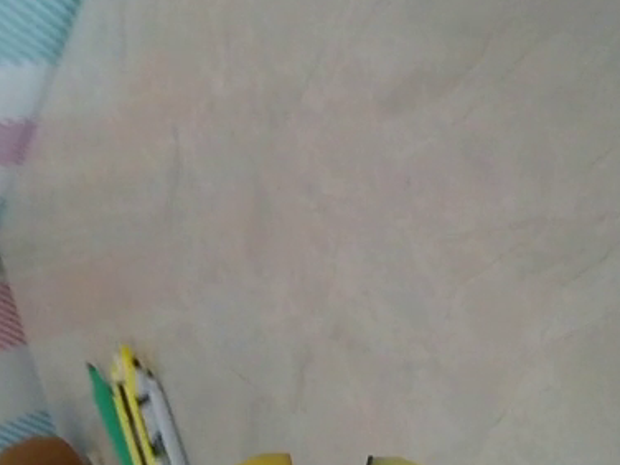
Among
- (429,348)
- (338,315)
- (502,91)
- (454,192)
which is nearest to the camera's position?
(502,91)

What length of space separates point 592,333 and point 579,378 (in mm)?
15

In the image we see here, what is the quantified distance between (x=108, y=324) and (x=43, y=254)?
0.16 metres

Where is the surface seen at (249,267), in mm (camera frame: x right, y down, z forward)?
(-29, 17, 313)

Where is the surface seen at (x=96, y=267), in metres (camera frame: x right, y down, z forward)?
(-0.165, 0.028, 0.502)

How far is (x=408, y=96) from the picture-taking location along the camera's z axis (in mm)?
210

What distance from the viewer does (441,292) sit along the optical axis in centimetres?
21.6

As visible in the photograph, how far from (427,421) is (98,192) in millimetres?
314

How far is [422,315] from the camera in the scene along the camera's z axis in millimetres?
226

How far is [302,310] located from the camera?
0.28 metres

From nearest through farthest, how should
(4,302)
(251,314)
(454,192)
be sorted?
1. (454,192)
2. (251,314)
3. (4,302)

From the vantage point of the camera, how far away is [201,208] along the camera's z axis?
0.34 metres

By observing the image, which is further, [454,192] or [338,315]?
[338,315]

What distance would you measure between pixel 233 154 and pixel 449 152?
130 millimetres

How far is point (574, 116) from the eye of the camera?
0.17 m

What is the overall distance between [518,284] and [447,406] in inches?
2.31

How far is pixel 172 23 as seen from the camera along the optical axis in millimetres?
325

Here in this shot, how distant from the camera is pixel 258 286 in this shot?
0.31m

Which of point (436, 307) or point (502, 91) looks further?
point (436, 307)

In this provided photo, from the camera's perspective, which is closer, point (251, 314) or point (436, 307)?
point (436, 307)

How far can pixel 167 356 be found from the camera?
0.42 metres

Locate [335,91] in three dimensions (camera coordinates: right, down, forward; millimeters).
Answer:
(9, -51, 238)

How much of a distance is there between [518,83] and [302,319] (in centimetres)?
14.8
